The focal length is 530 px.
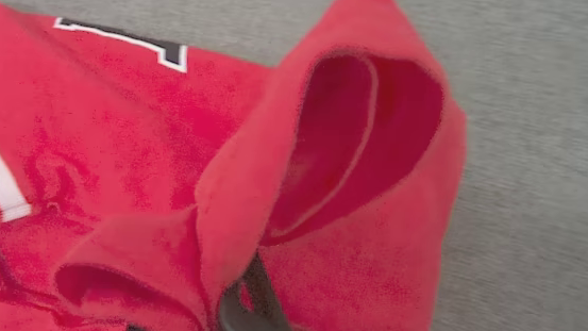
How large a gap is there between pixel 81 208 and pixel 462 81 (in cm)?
14.7

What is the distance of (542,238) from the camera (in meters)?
0.181

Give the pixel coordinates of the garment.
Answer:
[288,194]

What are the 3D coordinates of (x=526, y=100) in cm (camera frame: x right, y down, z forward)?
(7.6, -2.2, 19.0)

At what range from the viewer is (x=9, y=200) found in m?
0.191

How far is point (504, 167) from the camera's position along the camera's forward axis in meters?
0.187

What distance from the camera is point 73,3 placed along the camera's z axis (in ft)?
0.749

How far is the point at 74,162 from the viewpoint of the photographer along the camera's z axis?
0.193m

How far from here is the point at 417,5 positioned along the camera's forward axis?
20.3cm

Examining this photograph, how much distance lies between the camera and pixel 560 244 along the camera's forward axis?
180 millimetres

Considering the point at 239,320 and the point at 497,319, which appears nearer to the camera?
the point at 239,320

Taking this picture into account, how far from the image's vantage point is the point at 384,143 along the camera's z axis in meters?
0.127

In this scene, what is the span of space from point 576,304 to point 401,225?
5.7 centimetres

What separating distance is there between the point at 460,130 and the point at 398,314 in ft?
0.212

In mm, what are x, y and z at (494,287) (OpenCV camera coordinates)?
(62, 39, 180)

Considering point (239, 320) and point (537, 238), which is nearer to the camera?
point (239, 320)

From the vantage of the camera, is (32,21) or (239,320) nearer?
(239,320)
